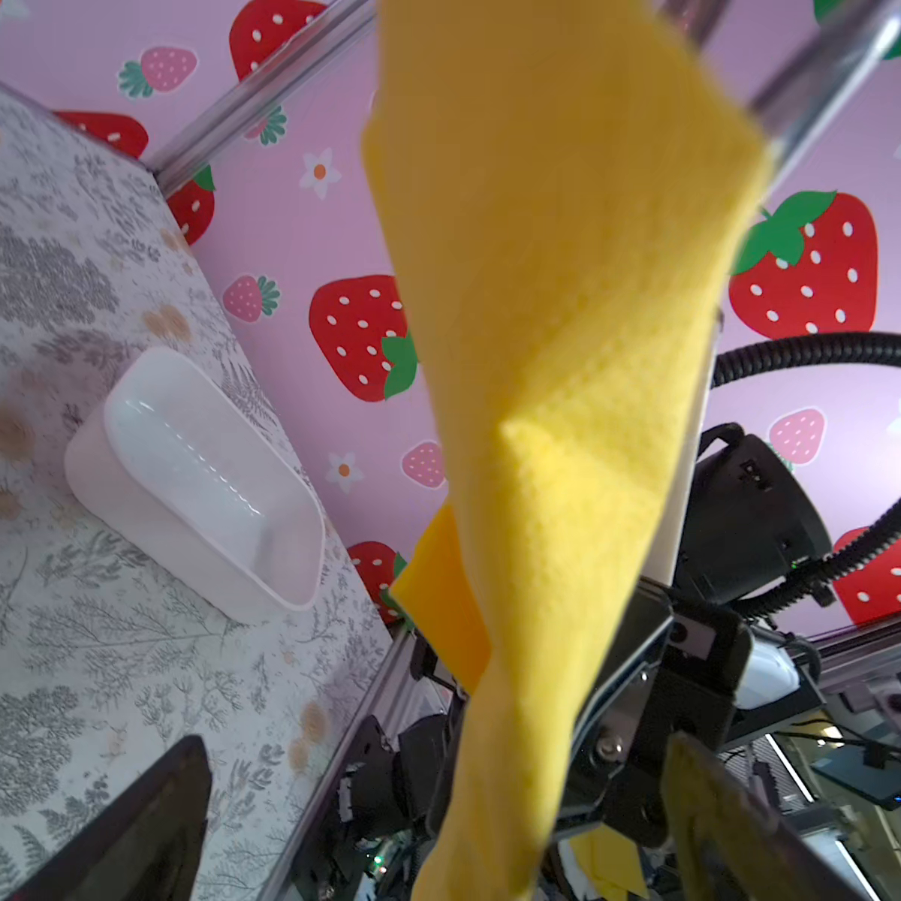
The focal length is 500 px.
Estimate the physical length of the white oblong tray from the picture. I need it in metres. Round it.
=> 0.24
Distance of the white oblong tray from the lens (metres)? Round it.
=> 0.52
